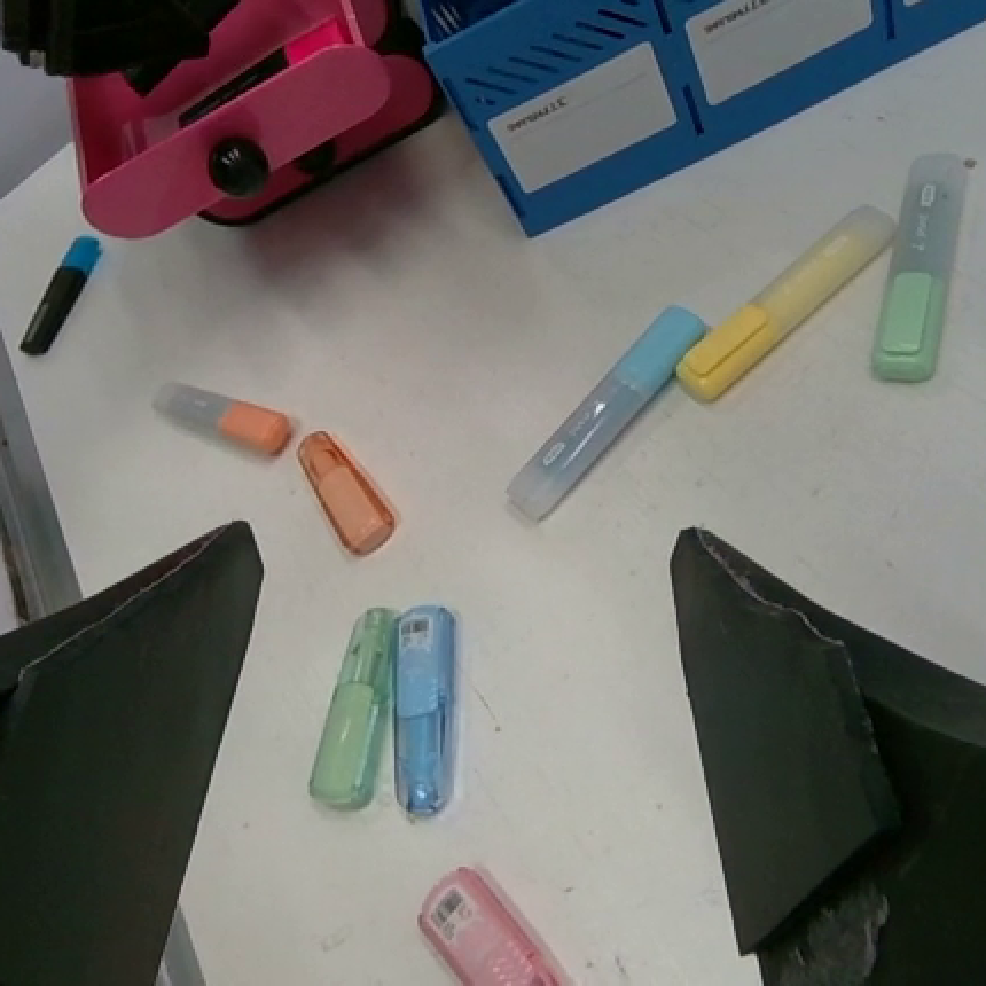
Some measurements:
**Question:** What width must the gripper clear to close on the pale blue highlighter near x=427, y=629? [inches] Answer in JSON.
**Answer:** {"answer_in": 1.0}

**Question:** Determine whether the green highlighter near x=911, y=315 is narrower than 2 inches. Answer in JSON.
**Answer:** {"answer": true}

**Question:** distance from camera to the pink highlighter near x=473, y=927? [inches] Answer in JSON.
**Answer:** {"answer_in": 12.3}

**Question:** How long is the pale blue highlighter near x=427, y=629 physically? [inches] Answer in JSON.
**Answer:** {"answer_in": 3.3}

